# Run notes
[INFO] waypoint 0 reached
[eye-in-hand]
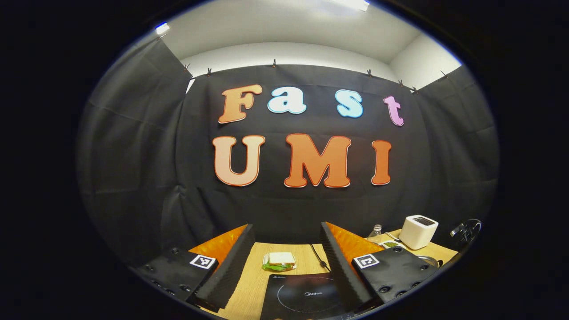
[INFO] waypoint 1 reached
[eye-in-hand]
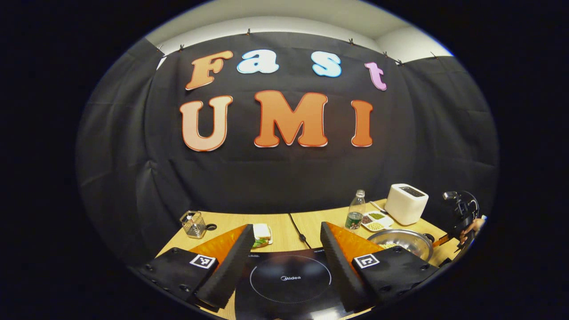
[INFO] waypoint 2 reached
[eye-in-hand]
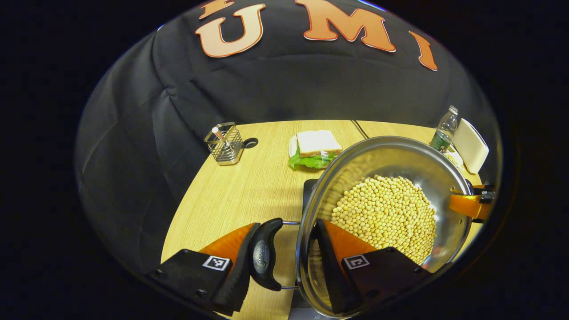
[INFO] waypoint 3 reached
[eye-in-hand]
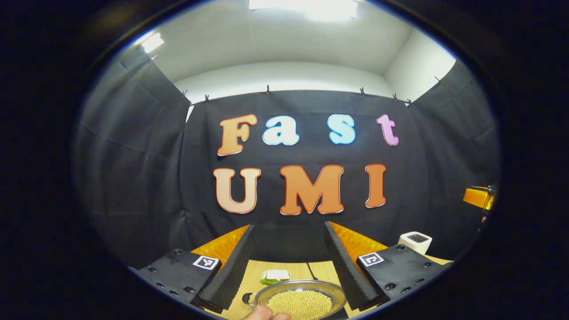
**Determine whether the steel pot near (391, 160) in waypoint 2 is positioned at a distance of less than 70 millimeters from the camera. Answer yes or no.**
no

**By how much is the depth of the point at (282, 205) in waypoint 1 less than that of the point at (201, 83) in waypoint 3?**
1074 millimeters

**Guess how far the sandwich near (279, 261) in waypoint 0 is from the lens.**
377 millimeters

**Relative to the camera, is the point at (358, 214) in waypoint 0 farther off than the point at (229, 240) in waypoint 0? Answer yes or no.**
yes

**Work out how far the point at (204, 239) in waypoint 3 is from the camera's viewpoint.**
674 millimeters

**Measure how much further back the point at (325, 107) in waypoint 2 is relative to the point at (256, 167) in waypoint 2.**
97 millimeters

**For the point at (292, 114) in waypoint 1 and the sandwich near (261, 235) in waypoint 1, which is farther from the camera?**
the point at (292, 114) in waypoint 1

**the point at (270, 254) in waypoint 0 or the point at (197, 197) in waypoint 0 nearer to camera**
the point at (270, 254) in waypoint 0

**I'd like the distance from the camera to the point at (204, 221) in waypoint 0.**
676 millimeters

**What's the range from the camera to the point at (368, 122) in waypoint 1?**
641 millimeters

